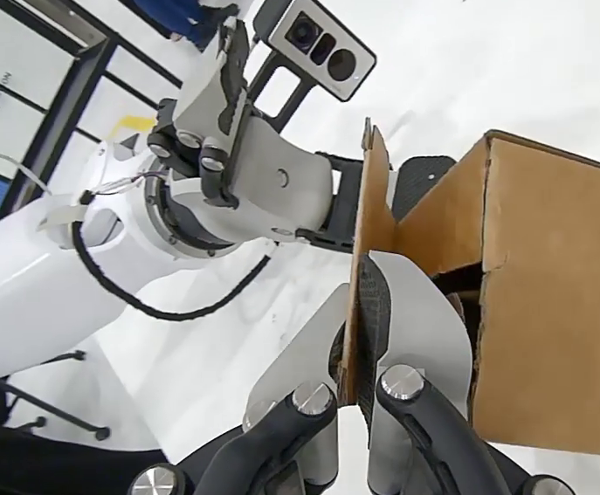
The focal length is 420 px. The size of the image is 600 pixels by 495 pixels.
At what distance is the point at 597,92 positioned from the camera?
22.5 cm

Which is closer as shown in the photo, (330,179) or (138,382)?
(330,179)

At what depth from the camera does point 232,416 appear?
34.2 centimetres

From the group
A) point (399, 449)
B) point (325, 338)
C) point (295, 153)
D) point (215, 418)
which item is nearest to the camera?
point (399, 449)

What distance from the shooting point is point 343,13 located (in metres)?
0.459

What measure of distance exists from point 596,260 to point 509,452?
12.8 cm

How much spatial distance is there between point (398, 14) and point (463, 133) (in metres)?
0.176

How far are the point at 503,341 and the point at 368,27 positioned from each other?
39.6 cm

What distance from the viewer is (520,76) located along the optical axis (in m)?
0.268

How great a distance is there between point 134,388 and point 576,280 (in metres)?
0.462

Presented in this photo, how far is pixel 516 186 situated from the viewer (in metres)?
0.113

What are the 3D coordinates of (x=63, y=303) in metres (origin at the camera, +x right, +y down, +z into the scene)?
(-0.152, 0.037, 0.287)

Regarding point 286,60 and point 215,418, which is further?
point 215,418

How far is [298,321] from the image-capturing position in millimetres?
331

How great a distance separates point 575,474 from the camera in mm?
164

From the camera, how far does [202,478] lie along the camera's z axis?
0.071 metres

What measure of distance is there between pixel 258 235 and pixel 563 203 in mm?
147

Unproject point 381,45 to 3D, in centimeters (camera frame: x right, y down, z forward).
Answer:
(7.1, -18.7, 39.1)

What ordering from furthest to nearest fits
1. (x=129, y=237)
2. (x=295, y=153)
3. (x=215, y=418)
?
(x=215, y=418) → (x=129, y=237) → (x=295, y=153)

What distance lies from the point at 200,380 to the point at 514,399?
336mm

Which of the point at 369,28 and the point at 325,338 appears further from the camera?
the point at 369,28

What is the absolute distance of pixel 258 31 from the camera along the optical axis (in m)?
0.240

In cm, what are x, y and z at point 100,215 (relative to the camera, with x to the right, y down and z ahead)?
(-11.8, -1.8, 26.4)
